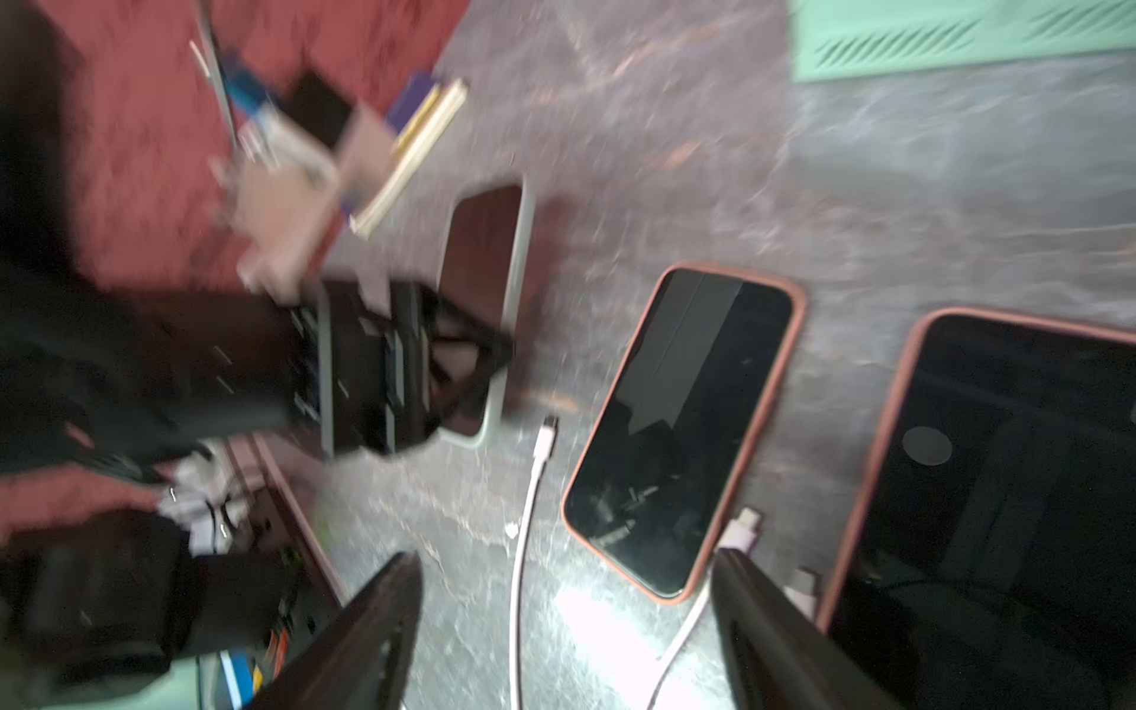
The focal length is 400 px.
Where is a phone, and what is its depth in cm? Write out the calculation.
Pixel: (672, 442)
Edges: (618, 570), (746, 272)
Apparent span = √((746 - 618)² + (570 - 272)²) = 324 px
Physical span ≈ 15.2 cm
Depth = focal length · physical span / apparent span = 400 · 15.2 / 324 = 18.8 cm
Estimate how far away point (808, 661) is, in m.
0.065
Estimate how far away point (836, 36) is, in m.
0.206
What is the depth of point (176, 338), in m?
0.128
